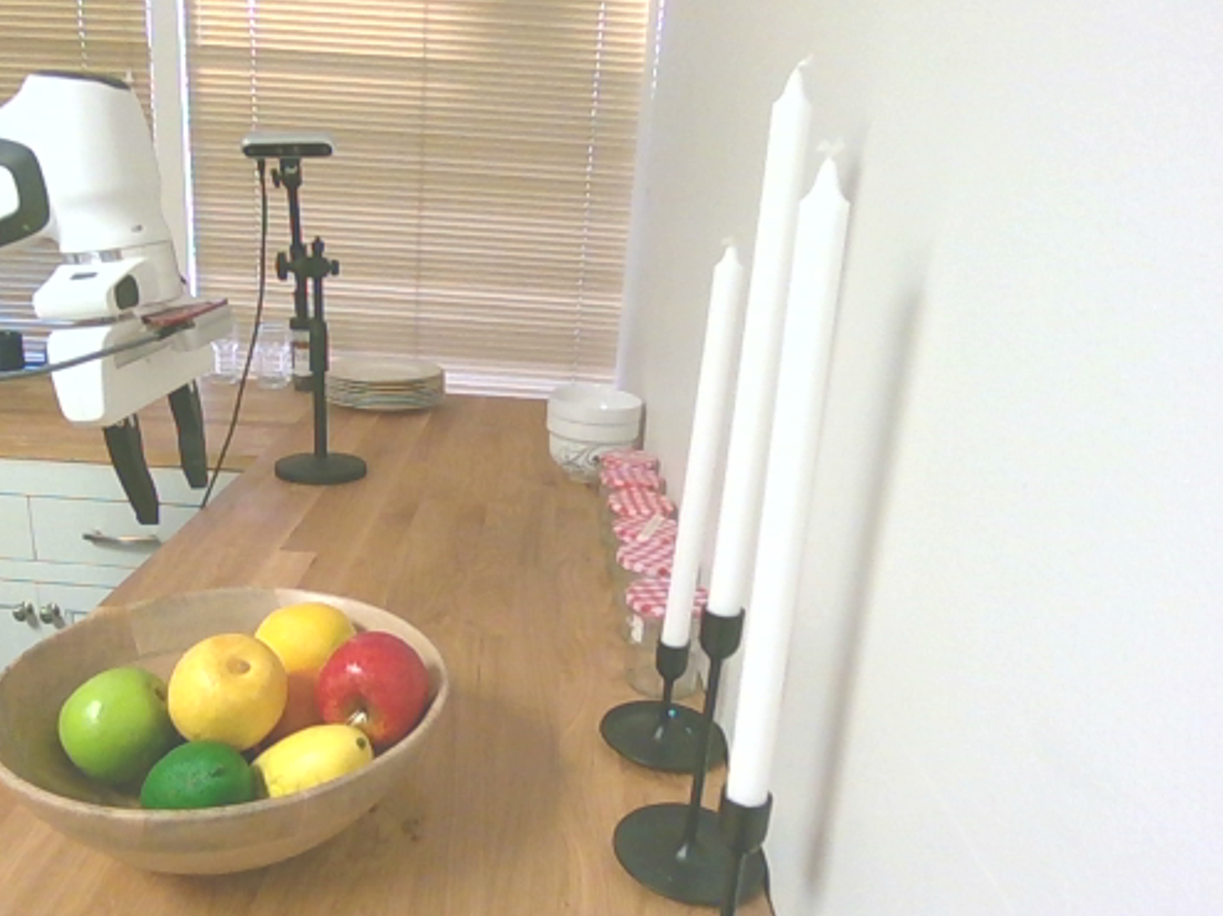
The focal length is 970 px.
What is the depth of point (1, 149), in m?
0.72
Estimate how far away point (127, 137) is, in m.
0.73
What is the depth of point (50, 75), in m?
0.70
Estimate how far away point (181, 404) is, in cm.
86.2
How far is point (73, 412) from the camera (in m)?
0.72
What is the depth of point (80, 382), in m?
0.72
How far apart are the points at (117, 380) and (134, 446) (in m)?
0.06
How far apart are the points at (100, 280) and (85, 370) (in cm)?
6.8
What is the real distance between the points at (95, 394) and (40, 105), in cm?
21.4
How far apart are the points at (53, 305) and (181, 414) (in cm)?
17.4
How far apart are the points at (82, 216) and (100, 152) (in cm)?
4.9
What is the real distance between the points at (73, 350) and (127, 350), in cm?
5.4
